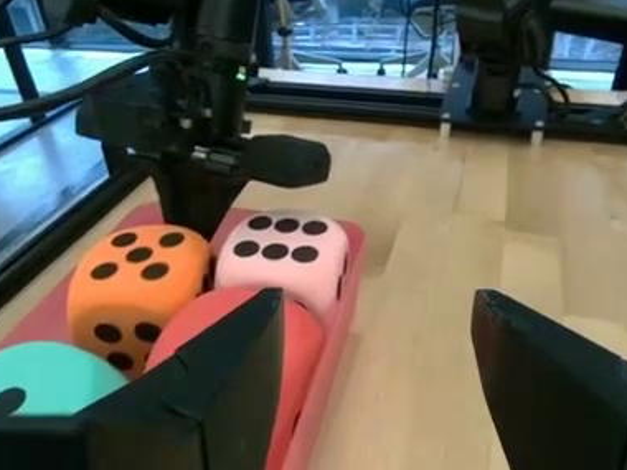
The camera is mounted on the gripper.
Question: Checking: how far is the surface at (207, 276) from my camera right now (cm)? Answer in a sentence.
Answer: The range from the camera to the surface at (207, 276) is 34.3 cm.

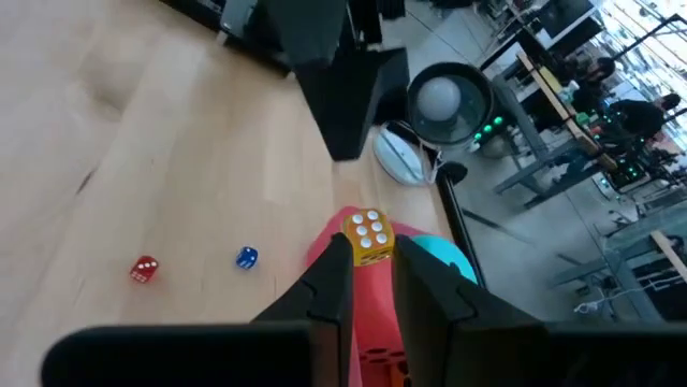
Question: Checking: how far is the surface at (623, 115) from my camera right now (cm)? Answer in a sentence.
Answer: The range from the camera to the surface at (623, 115) is 324.4 cm.

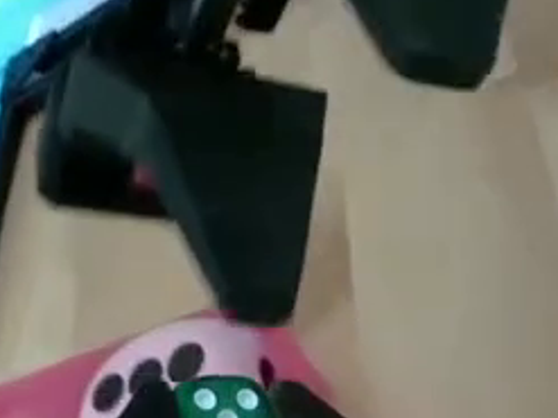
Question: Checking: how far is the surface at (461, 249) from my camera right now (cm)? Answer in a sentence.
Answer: The range from the camera to the surface at (461, 249) is 34.4 cm.

